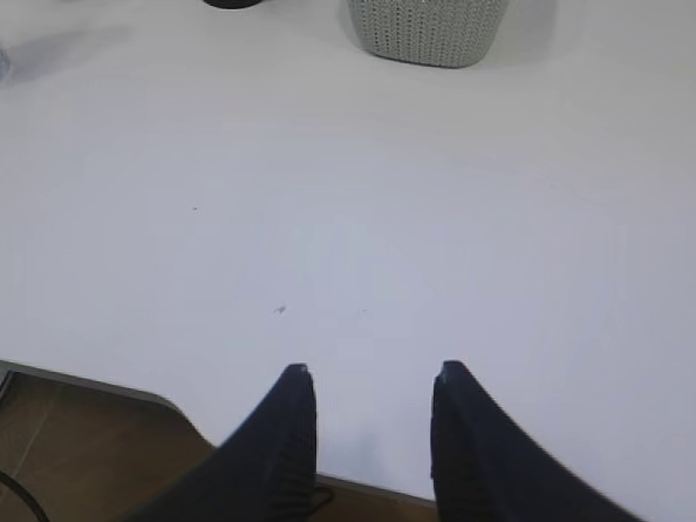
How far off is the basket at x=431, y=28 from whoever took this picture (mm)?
499
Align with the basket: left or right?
right
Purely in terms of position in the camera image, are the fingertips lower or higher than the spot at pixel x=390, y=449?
higher
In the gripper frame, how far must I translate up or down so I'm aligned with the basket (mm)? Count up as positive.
48
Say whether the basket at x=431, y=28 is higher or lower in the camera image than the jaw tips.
higher
